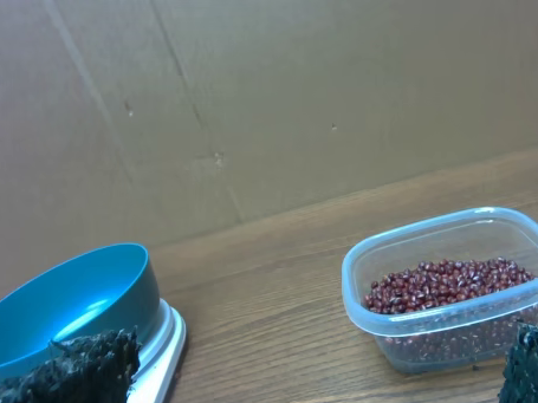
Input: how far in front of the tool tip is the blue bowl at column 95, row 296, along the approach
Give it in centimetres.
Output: 27.6 centimetres.
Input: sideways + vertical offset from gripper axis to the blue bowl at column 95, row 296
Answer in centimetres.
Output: 26.0 centimetres to the left, then 19.3 centimetres down.
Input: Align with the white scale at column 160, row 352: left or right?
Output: Left.
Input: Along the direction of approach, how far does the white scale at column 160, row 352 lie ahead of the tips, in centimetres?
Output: 19.8 centimetres.
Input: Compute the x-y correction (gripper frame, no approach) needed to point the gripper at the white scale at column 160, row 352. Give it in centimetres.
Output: 15.6 centimetres to the left, then 19.9 centimetres down.
